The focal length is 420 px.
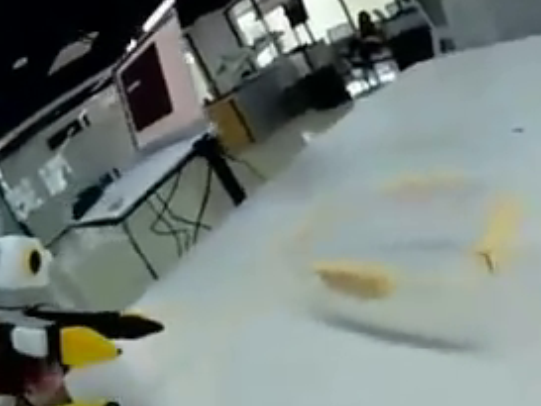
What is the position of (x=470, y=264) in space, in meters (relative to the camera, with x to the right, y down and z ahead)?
(0.169, 0.052, 0.325)

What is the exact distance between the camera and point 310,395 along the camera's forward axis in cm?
29.9

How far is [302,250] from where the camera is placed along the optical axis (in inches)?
20.26

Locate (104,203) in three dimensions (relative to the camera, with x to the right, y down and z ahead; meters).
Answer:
(-0.346, -0.004, 0.821)

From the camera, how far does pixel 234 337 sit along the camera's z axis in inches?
16.76

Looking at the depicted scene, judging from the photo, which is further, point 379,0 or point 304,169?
point 379,0

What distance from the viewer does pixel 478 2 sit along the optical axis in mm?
1184

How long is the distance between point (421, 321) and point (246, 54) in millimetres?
5989

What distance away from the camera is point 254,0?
571.8 cm

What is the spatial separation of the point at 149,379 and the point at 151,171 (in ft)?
1.456

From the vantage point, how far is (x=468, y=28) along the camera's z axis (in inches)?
48.93

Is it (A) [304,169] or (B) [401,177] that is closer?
(B) [401,177]

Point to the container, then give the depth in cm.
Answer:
(427, 238), 39.3 cm

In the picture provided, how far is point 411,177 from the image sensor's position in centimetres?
53.4

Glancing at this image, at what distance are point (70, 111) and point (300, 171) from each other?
5.578 m

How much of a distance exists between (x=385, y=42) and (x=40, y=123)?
15.558 ft

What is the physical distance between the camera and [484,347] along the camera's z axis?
245 millimetres

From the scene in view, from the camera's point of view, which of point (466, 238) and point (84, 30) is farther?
point (84, 30)
